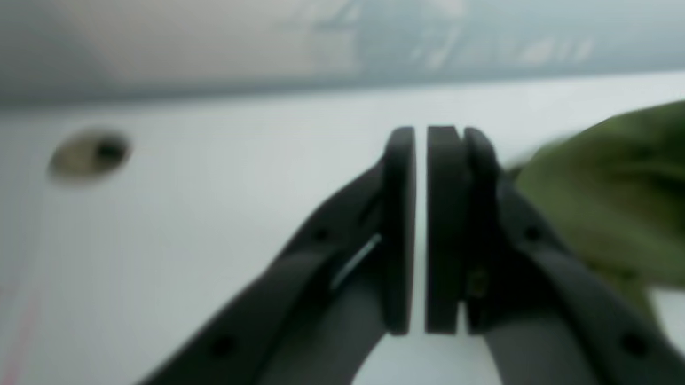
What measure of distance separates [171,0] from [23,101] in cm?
21.8

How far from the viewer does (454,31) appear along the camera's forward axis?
21.89 inches

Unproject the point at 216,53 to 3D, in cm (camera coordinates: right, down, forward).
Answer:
(-13.7, -15.7, 57.7)

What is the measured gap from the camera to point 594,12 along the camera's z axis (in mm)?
539

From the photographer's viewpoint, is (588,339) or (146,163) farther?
(146,163)

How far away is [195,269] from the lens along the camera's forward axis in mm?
416

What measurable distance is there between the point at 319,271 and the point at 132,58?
57.2 centimetres

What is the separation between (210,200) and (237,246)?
6.3 cm

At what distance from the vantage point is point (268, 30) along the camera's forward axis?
557mm

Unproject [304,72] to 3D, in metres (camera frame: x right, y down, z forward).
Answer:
(-0.041, -0.143, 0.591)

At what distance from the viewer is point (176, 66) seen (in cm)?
58.8

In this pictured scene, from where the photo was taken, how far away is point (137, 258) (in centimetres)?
42.9

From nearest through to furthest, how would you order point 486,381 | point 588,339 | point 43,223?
point 588,339 < point 486,381 < point 43,223

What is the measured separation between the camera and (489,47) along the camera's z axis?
1.872 feet

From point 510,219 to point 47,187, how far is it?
504 millimetres

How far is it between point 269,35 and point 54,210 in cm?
26.8

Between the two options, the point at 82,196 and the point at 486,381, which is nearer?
the point at 486,381

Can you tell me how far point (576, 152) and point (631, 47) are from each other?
25.0 centimetres

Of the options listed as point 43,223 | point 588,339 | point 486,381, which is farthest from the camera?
point 43,223

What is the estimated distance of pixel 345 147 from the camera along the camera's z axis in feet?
1.649

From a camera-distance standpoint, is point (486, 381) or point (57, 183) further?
point (57, 183)

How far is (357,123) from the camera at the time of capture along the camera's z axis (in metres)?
0.528

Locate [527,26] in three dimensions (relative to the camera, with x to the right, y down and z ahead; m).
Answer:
(0.223, -0.202, 0.551)
